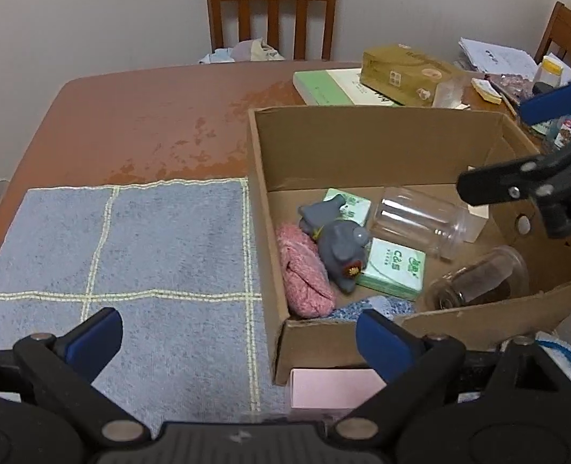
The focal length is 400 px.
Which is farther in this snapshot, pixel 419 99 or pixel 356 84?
pixel 356 84

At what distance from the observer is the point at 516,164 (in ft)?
0.488

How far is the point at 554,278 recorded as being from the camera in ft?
1.095

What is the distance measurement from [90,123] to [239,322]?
1.251ft

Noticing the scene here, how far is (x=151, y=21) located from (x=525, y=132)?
104.5 centimetres

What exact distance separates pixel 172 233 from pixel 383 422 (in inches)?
13.40

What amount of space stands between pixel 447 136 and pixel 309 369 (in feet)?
0.951

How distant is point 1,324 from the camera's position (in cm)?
29.0

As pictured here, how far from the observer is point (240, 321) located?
0.326m

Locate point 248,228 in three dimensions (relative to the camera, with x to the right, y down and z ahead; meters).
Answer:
(-0.037, -0.003, 0.393)

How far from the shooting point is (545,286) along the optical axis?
1.134ft

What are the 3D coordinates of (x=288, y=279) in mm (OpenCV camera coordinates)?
(2, 35, 292)

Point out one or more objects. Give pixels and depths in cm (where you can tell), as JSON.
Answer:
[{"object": "pink carton", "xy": [330, 386], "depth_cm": 25.4}, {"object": "clear jar", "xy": [421, 223]}, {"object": "pink sock", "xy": [303, 277], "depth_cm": 29.3}, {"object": "blue-grey checked mat", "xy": [148, 245], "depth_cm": 36.8}, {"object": "brown jar", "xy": [480, 282], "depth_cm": 31.9}, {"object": "open cardboard box", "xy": [352, 143], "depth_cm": 39.3}]

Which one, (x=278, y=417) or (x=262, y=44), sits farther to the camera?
(x=262, y=44)

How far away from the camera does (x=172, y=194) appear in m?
0.413

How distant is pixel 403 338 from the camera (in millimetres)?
114

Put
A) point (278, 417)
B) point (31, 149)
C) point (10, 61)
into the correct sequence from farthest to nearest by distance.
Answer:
point (10, 61), point (31, 149), point (278, 417)

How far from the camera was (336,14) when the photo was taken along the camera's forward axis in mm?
1117
